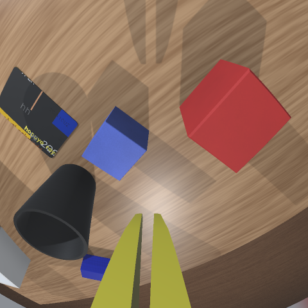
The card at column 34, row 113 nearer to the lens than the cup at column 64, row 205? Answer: No.
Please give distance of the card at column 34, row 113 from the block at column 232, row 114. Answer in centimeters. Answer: 17.1 cm.
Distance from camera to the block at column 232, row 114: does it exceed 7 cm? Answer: Yes.
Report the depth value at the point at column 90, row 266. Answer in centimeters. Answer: 27.1 cm.
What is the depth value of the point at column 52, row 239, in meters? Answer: 0.176 m.
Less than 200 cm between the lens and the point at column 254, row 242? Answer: Yes.
